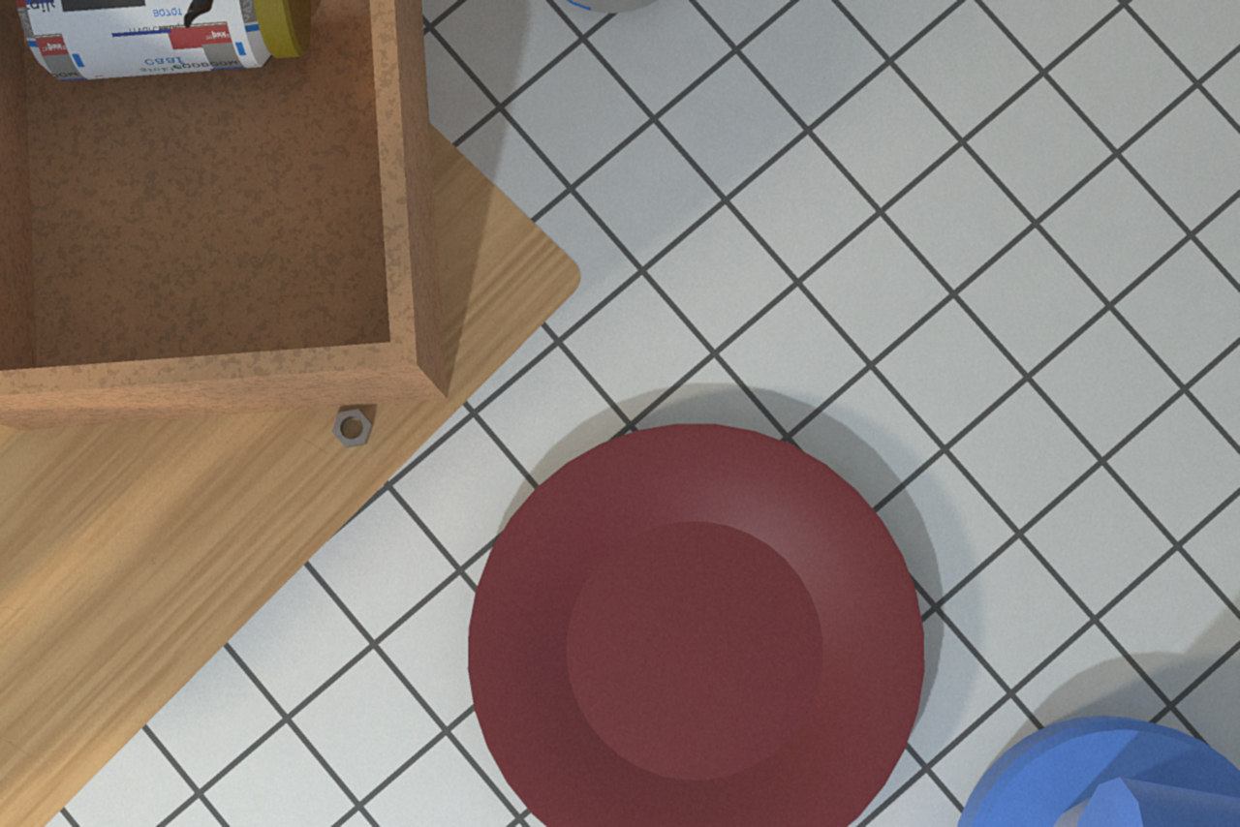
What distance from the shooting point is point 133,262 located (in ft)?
2.659

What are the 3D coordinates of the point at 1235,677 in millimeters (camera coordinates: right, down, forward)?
(284, 122, 793)

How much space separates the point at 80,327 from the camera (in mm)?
807

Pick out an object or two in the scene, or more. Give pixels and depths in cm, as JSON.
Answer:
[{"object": "plate", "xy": [696, 638], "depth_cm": 79.1}]

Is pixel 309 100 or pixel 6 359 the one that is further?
pixel 309 100

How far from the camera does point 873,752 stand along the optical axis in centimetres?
77.5

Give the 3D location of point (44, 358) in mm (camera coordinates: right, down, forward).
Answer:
(-270, -26, 806)

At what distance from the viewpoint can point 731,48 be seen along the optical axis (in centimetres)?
82.4

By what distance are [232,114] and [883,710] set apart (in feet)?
1.350

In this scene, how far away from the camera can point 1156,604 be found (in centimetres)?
79.7

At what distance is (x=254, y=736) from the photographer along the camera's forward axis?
0.791 m

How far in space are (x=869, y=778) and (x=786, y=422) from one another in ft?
0.546

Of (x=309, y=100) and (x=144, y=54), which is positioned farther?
(x=309, y=100)

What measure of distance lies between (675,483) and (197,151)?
276 mm

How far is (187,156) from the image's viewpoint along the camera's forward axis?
816 mm

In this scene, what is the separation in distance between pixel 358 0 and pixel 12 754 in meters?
0.388

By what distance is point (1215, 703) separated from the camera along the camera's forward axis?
792mm
